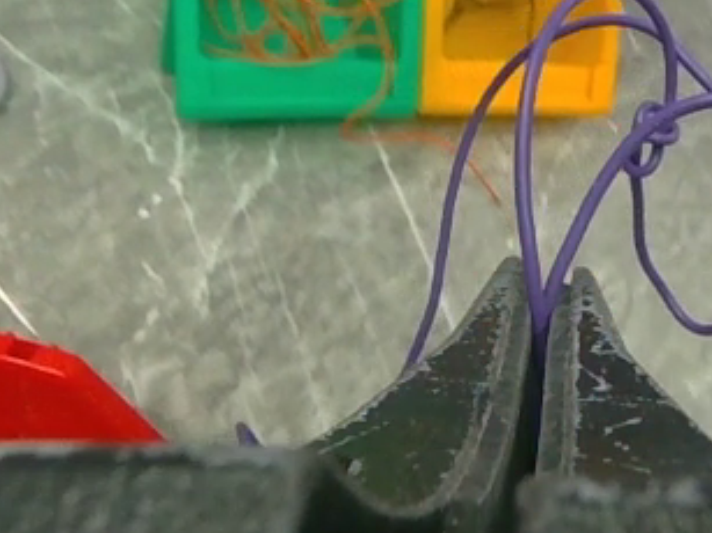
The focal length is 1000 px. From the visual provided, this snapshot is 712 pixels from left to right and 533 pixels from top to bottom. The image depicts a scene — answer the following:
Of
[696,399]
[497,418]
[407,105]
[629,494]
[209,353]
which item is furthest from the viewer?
[407,105]

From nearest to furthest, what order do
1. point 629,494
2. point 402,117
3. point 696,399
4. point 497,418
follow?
point 629,494, point 497,418, point 696,399, point 402,117

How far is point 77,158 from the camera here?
506 millimetres

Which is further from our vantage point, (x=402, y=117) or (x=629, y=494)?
(x=402, y=117)

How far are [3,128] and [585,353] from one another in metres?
0.450

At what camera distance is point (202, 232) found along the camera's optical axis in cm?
49.6

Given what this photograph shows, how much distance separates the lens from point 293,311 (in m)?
0.480

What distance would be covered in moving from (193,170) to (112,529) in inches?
19.17

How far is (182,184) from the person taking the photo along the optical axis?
1.669ft

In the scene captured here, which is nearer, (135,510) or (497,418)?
(135,510)

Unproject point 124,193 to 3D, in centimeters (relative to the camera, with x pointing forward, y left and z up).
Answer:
(49.9, 10.4, 3.5)

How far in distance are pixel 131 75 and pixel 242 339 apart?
16.3cm

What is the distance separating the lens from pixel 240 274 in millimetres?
486

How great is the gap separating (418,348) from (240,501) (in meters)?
0.446

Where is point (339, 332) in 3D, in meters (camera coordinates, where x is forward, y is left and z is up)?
(0.479, 0.005, -0.030)

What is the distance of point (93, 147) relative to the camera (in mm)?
512

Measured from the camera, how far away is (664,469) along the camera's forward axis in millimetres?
75

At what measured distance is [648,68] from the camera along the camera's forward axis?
0.648 m

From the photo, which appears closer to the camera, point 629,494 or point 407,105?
point 629,494

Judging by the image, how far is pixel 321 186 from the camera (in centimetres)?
52.6

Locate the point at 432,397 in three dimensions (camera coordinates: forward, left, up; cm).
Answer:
(9.4, -0.7, -1.2)

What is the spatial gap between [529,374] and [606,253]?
452 millimetres

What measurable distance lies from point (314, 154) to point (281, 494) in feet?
1.657
